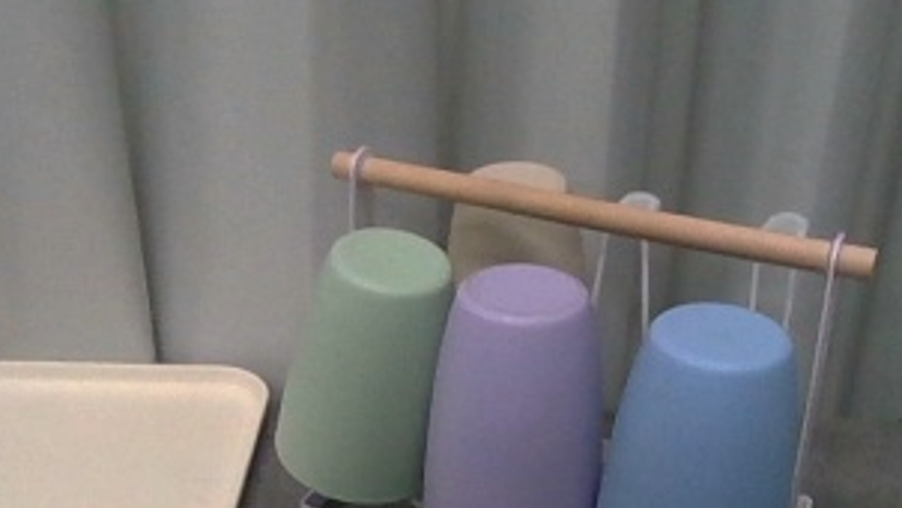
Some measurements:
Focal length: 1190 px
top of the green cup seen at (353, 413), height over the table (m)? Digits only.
0.163

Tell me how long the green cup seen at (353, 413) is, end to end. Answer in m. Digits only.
0.123

